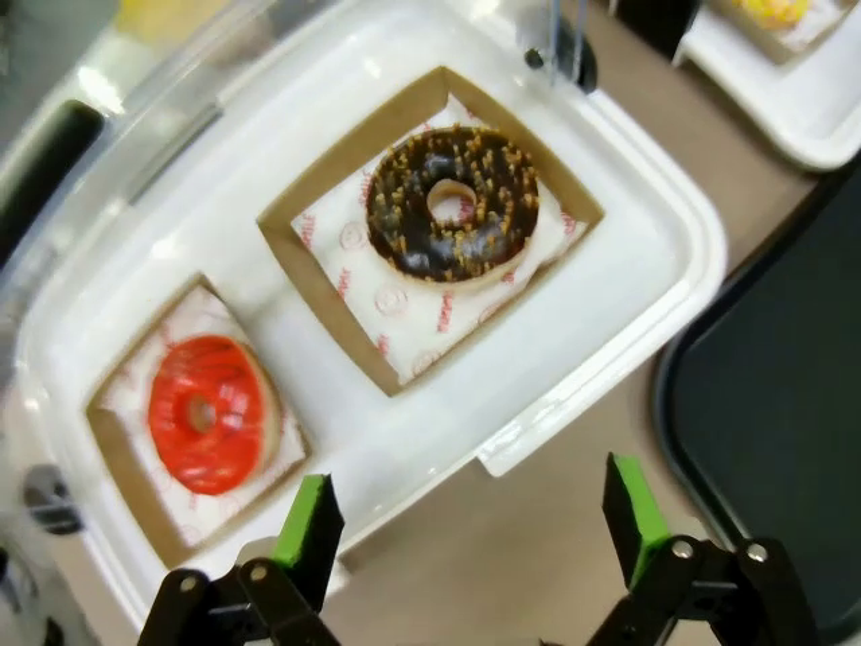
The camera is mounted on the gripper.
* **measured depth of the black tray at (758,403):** 23 centimeters
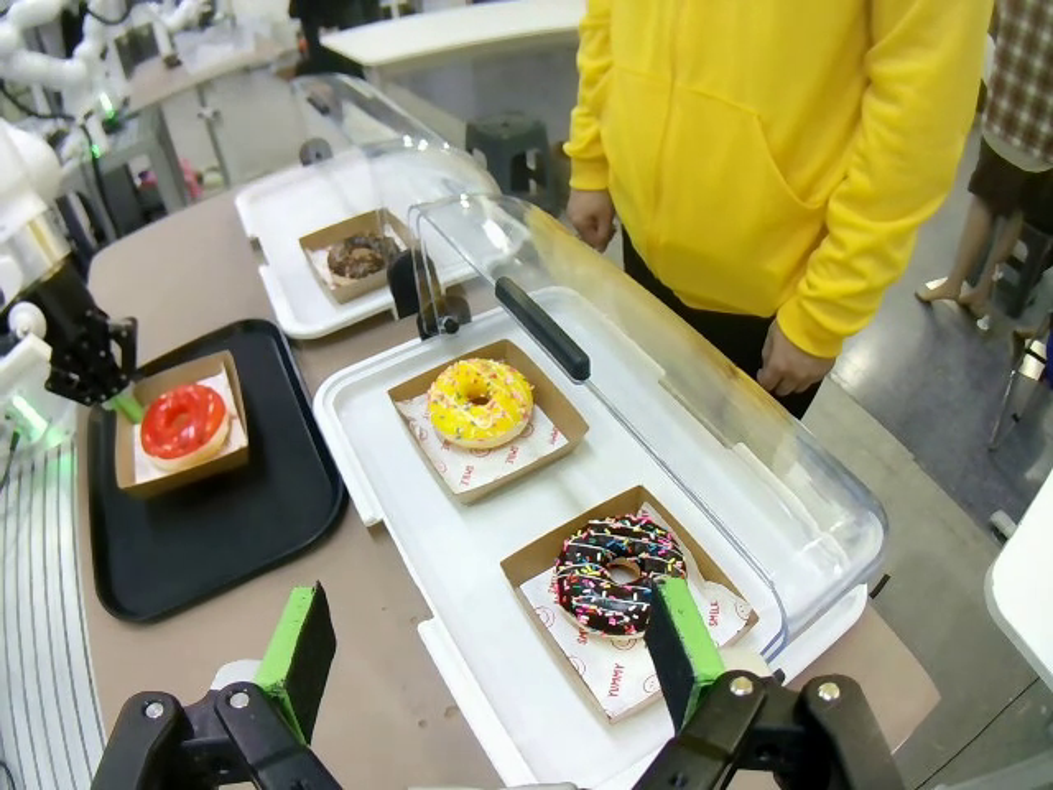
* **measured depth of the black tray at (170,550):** 47 centimeters
